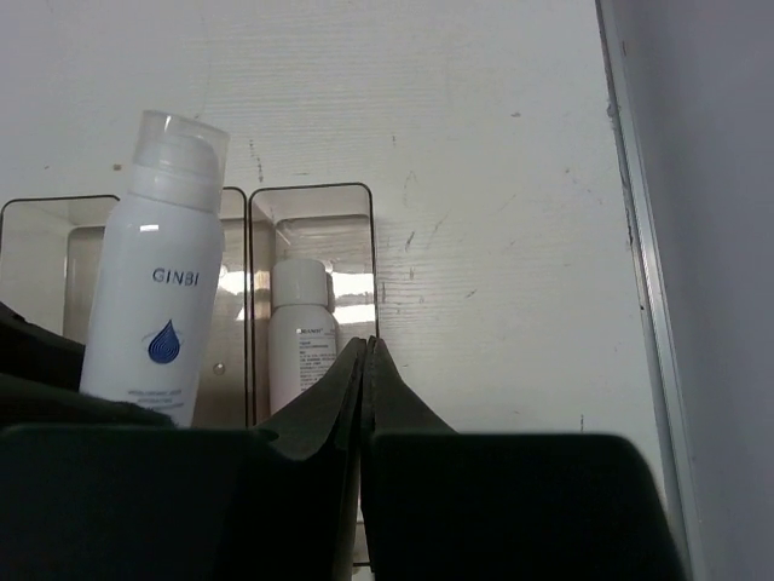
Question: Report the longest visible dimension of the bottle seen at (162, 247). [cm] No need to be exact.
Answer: I make the bottle seen at (162, 247) about 11 cm.

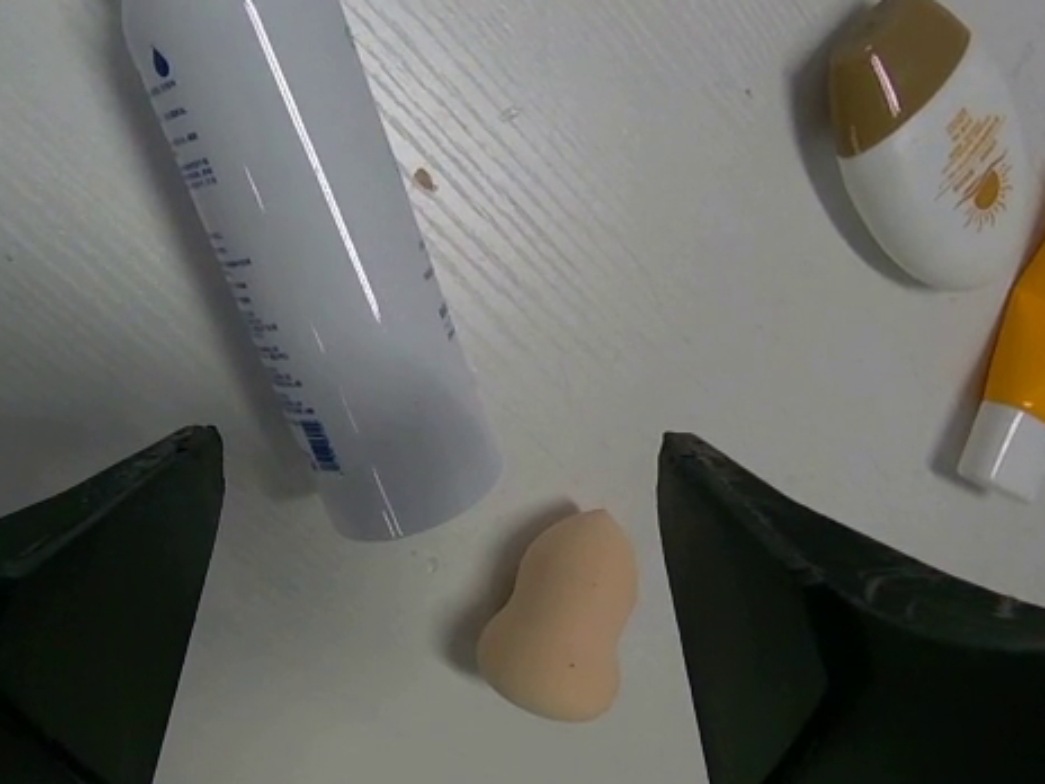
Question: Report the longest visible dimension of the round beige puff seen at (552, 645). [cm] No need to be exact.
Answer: I make the round beige puff seen at (552, 645) about 5 cm.

